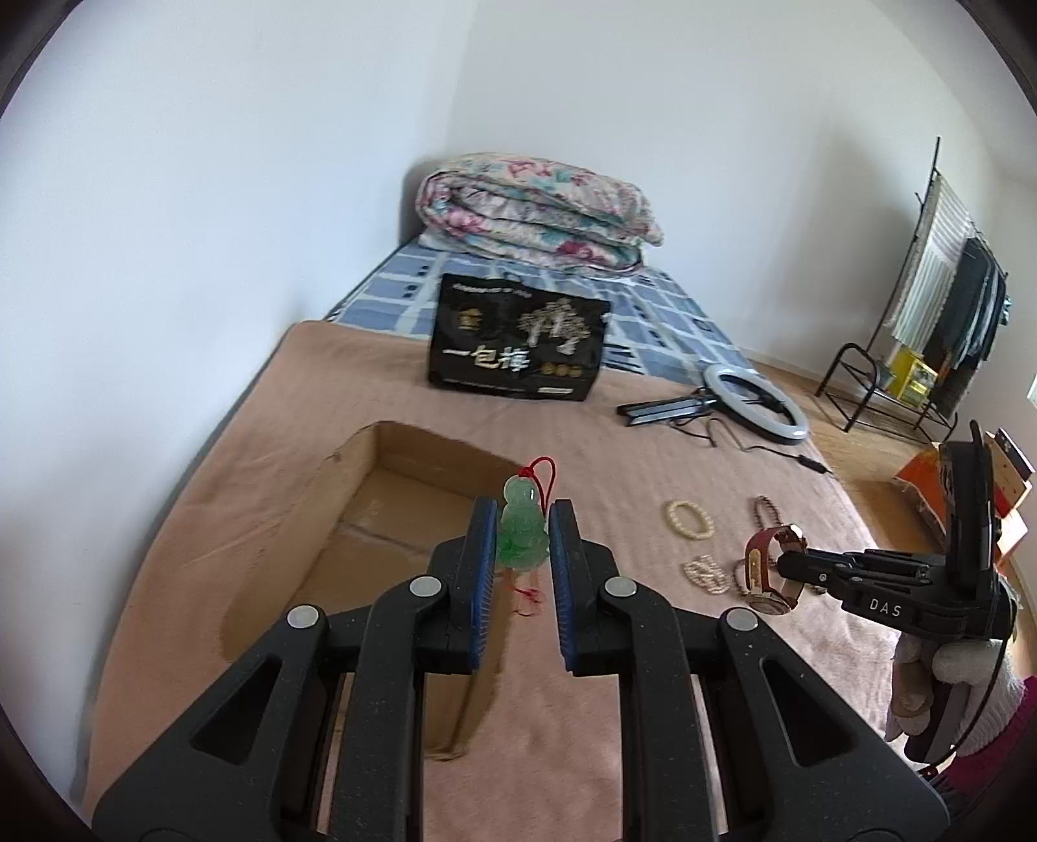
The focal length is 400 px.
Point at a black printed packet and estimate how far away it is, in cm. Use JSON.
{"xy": [502, 337], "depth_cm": 51.3}
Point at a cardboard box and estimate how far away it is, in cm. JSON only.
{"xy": [397, 489], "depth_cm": 37.2}
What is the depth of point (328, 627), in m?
0.061
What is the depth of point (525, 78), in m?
1.166
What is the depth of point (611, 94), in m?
1.202
